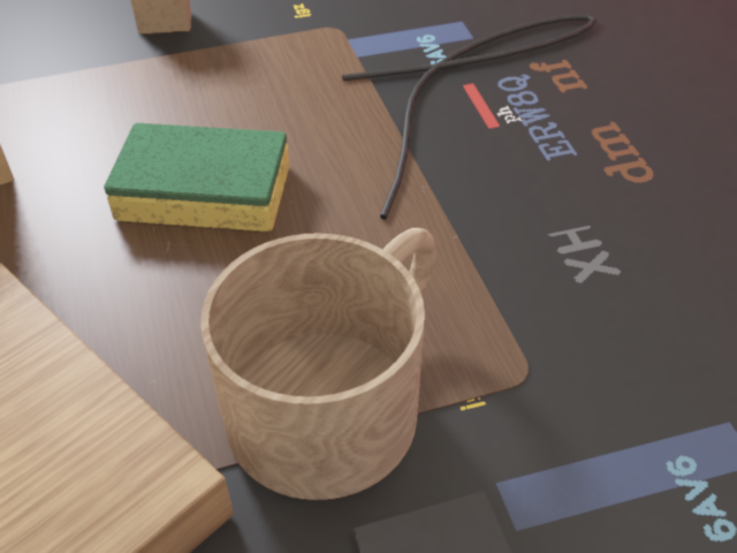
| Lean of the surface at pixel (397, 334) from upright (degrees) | 0 deg |
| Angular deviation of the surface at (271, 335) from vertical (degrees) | 1 deg |
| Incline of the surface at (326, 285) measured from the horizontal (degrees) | 90 deg |
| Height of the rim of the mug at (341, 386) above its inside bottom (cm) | 6.2 cm |
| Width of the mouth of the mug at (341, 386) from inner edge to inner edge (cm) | 7.9 cm |
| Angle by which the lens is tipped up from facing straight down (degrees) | 43 deg |
